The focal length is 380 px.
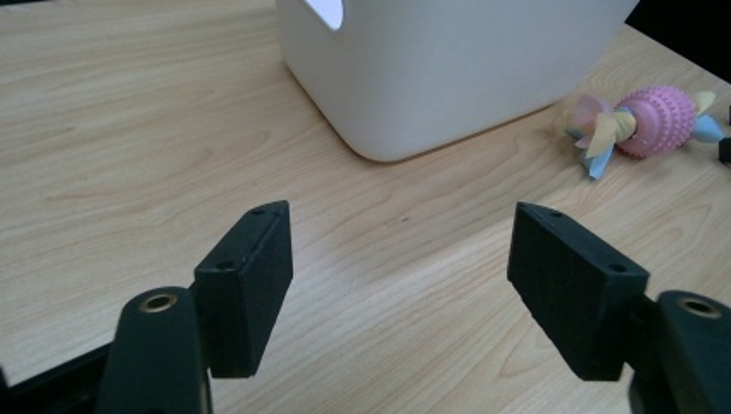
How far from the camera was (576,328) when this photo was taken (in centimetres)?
7.4

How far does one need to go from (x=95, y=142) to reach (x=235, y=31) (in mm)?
168

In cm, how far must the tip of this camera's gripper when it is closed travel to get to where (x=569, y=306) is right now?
5.1

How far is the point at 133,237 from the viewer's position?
0.216 m

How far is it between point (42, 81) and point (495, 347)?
0.365m

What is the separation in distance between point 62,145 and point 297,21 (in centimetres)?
17.8

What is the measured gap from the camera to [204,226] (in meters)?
0.227

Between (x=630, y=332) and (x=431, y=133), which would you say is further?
(x=431, y=133)

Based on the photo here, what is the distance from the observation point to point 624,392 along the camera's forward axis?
0.674 ft

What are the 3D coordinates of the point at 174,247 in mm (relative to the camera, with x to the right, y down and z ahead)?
(-111, 23, 216)

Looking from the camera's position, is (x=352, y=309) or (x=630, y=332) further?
(x=352, y=309)

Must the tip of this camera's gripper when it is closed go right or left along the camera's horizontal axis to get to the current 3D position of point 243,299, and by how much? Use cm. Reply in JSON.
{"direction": "left", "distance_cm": 3.2}

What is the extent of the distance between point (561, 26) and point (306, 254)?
0.719ft

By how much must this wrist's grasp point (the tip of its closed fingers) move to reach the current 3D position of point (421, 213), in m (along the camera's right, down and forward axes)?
(0.029, -0.004, 0.144)

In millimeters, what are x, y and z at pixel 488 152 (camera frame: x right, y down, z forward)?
(99, -44, 303)

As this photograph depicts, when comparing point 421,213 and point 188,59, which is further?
point 188,59

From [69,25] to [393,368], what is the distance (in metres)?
0.385

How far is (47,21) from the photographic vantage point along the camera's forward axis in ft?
1.049

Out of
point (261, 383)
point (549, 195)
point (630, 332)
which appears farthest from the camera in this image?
point (549, 195)

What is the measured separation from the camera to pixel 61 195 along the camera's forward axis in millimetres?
224

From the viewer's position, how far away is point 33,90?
0.271m

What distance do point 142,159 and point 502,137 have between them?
0.275 metres

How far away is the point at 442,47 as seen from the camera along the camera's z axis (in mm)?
198

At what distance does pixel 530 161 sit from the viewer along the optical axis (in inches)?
11.99

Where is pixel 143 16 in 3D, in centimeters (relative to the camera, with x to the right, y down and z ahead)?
(-20.6, -17.7, 34.4)

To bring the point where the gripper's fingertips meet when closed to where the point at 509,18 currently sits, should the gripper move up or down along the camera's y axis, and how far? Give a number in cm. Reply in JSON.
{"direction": "up", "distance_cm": 11.2}

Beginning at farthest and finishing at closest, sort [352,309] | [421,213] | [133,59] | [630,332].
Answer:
[133,59] > [421,213] > [352,309] > [630,332]
